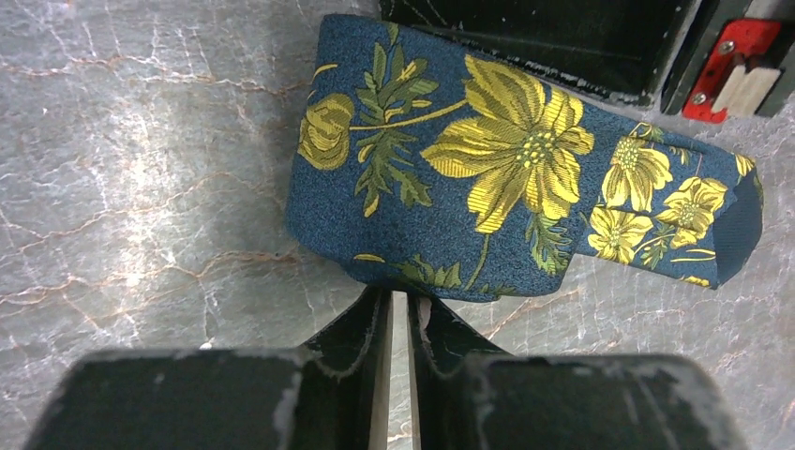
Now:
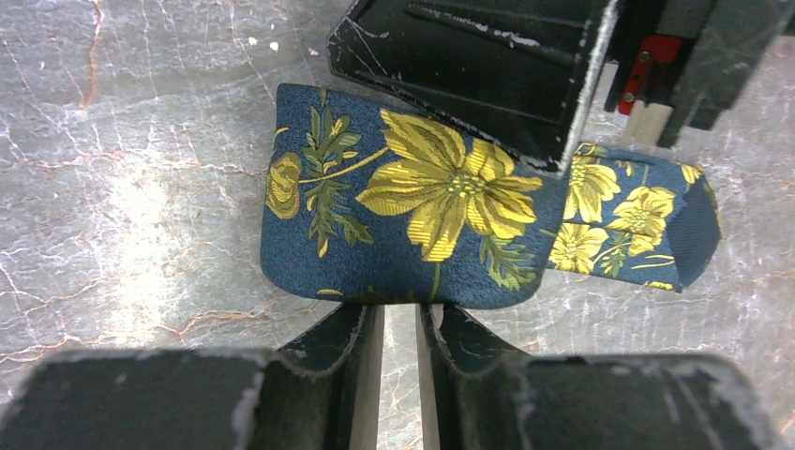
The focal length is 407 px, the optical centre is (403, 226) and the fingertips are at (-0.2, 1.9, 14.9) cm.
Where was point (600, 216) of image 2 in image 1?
[650, 205]
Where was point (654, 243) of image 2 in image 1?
[698, 236]
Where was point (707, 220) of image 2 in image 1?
[753, 216]
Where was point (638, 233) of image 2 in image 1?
[685, 227]
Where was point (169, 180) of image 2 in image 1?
[178, 97]
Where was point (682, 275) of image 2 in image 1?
[721, 271]
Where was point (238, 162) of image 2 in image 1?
[259, 78]
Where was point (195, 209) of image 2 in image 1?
[210, 133]
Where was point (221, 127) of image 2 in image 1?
[238, 33]
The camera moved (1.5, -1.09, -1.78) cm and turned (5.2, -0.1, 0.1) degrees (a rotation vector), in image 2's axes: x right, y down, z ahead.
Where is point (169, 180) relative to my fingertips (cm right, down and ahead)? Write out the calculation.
In image 1: (178, 97)
Lens distortion: small
Without the rotation = (178, 97) rotated by (-5.2, 0.1, -0.1) degrees = (184, 137)
Disparity in y = 137 - 180 = -43 px
Pixels from centre = 137 - 226 = -89 px
Depth = (focal length · move down - pixels from centre · move ahead) / disparity = (407 · (-1.09) - (-89) · (-1.78)) / (-43) = (-443.63 - 158.42) / (-43) = -602.05 / (-43) = 14.0 cm
Right of the camera ≈ -8.2 cm
Down from the camera ≈ -1.6 cm
Offset = (right, down, depth) - fingertips = (-8.2, -1.6, 14.0) - (-0.2, 1.9, 14.9) = (-8.0, -3.5, -0.9) cm
Would the fingertips close on that exact spot? no
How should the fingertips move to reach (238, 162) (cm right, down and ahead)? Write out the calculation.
In image 1: (259, 78)
Lens distortion: small
Without the rotation = (259, 78) rotated by (-5.2, 0.1, -0.1) degrees = (264, 119)
Disparity in y = 119 - 162 = -43 px
Pixels from centre = 119 - 226 = -107 px
Depth = (focal length · move down - pixels from centre · move ahead) / disparity = (407 · (-1.09) - (-107) · (-1.78)) / (-43) = (-443.63 - 190.46) / (-43) = -634.09 / (-43) = 14.7 cm
Right of the camera = (x - centre x) · depth / focal length = (238 - 403) · 14.7 / 407 = -6.0 cm
Down from the camera = (y - centre y) · depth / focal length = (162 - 226) · 14.7 / 407 = -2.3 cm
Offset = (right, down, depth) - fingertips = (-6.0, -2.3, 14.7) - (-0.2, 1.9, 14.9) = (-5.8, -4.2, -0.2) cm
Would the fingertips close on that exact spot? no
